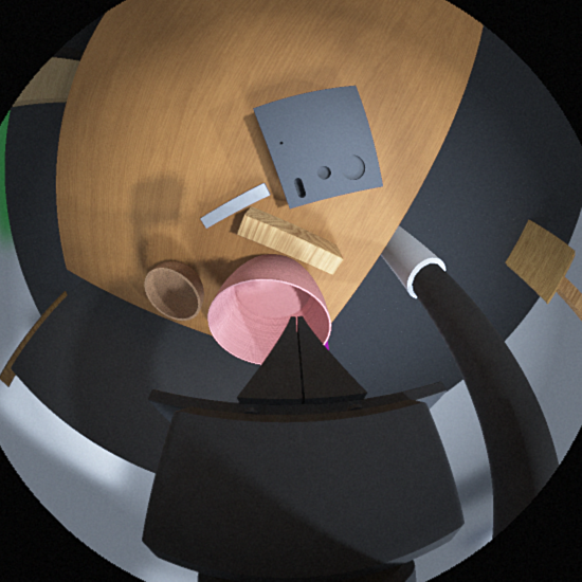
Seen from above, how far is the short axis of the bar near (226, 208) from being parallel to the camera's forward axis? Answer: Approximately 24°.
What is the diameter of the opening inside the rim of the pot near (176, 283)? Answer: Approximately 105 millimetres.
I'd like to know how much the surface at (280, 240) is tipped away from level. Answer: Approximately 0°.
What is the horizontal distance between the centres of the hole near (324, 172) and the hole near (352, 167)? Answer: Approximately 35 millimetres.
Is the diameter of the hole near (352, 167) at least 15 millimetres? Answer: Yes.
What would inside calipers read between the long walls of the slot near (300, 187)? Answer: Approximately 10 millimetres.
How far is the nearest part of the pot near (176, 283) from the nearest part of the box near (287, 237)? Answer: Approximately 114 millimetres.
